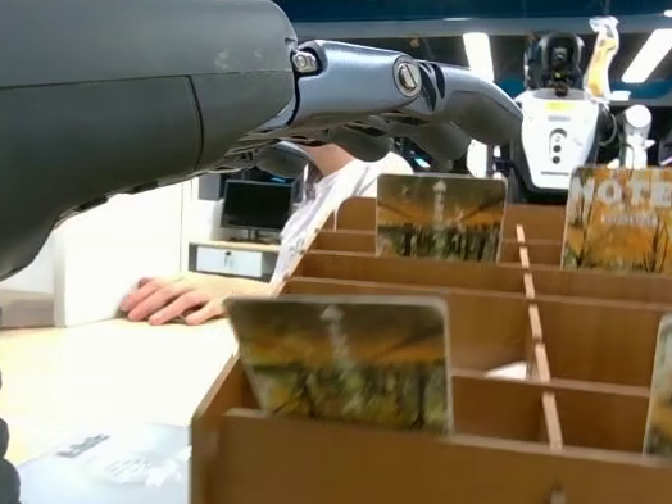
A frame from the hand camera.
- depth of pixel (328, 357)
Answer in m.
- 0.136 metres
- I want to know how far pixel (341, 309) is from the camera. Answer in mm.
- 124 millimetres
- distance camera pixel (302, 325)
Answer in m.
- 0.131 metres
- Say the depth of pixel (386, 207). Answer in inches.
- 9.1 inches
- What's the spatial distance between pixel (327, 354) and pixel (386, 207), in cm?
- 10.7 centimetres
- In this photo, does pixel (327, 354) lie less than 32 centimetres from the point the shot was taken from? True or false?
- True
